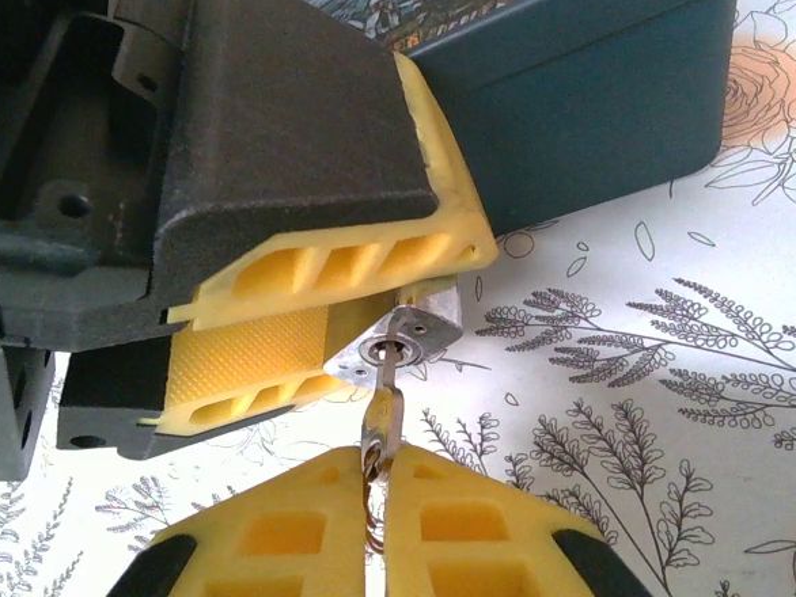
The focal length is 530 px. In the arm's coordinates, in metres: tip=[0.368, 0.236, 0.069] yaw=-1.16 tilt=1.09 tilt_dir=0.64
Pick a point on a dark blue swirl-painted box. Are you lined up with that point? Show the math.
Dark blue swirl-painted box: at (573, 61)
Where the gripper would land if lowered vertically: (455, 520)
Gap right in the image ~ 0.052 m
Gap up in the image ~ 0.075 m
Image right, in the arm's axes = (cos(yaw), sin(yaw)) = (cos(-1.16), sin(-1.16)) = (0.399, -0.917)
Image up, in the arm's axes = (-sin(yaw), cos(yaw)) = (0.917, 0.399)
Move = gap right * image right + gap up * image up = 0.052 * (0.399, -0.917) + 0.075 * (0.917, 0.399) = (0.090, -0.018) m
New position = tip + move = (0.368, 0.236) + (0.090, -0.018) = (0.458, 0.218) m
Distance to move = sqrt(0.090**2 + (-0.018)**2) = 0.092 m
Lined up (within 0.02 m)? 0.092 >= 0.02, so no
